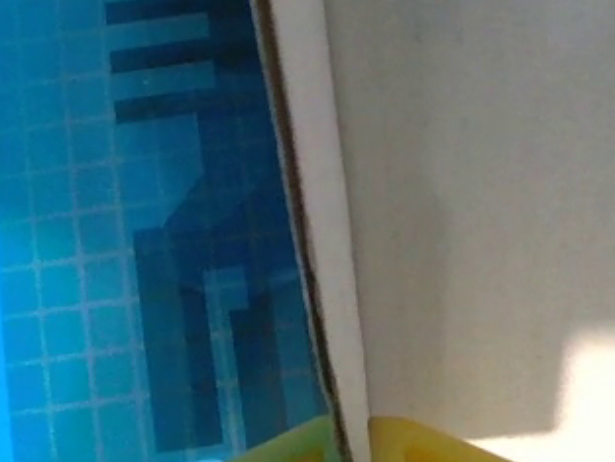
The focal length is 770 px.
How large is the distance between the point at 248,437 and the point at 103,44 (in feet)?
1.122

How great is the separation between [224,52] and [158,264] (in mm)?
183

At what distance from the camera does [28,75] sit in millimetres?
648

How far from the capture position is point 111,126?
2.103 feet

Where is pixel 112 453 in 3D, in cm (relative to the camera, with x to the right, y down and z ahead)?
(-15.0, 17.1, 62.0)

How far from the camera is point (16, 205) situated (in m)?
0.640

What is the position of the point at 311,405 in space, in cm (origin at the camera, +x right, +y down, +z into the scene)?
(0.4, 13.6, 61.6)

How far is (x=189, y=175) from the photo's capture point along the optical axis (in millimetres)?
634

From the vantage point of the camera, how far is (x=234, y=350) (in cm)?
62.1

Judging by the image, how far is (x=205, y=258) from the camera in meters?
0.628

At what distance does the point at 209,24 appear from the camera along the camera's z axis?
0.643m

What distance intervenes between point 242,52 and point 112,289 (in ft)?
0.723

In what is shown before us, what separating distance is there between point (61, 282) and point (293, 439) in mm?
582

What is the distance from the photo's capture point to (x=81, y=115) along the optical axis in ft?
2.110

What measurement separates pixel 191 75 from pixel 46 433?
30.6 centimetres

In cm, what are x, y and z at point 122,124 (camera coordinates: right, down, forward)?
(-15.1, -8.8, 64.1)

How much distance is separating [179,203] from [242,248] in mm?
63

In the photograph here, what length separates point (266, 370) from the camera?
2.030ft
